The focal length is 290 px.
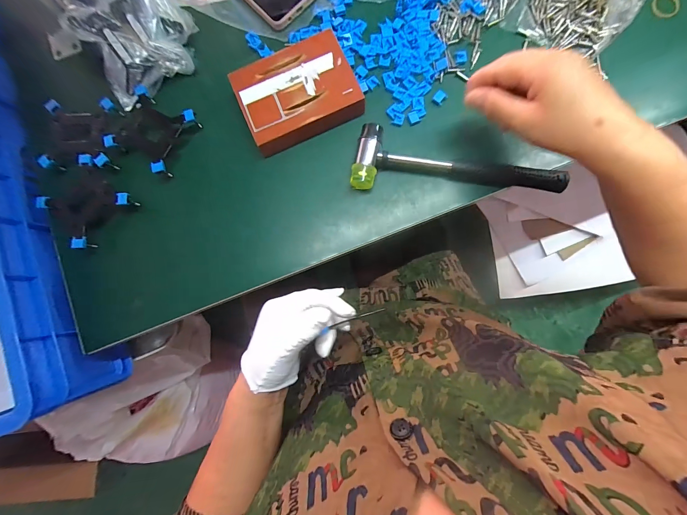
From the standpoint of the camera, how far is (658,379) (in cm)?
20.5

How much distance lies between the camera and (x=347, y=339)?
45.5 cm

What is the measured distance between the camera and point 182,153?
1.240 ft

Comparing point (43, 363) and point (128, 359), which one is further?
point (128, 359)

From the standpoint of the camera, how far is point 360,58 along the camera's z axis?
0.376 m

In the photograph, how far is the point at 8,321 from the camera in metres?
0.312

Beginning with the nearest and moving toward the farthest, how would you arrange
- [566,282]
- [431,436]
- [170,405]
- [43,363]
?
1. [431,436]
2. [43,363]
3. [170,405]
4. [566,282]

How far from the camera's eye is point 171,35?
37.5cm

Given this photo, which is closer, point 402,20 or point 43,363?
point 43,363

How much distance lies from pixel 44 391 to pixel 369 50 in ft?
1.802

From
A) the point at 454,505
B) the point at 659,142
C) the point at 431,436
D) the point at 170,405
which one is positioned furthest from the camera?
the point at 170,405

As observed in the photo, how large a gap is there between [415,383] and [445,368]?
3.1 cm

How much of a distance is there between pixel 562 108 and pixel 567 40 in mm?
211

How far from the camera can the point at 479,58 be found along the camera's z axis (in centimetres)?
36.7

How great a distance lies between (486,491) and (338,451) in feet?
0.373

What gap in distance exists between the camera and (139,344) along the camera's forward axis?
0.438m

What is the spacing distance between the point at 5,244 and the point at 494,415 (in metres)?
0.535

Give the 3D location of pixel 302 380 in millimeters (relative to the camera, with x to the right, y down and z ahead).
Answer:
(-59, 175, 416)

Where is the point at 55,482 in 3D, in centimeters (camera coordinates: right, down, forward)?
(-78.5, 61.3, 79.9)

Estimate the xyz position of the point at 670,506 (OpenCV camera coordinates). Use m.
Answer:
(0.151, 0.115, 0.136)

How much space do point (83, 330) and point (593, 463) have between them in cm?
51.2

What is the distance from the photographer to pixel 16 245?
1.161ft
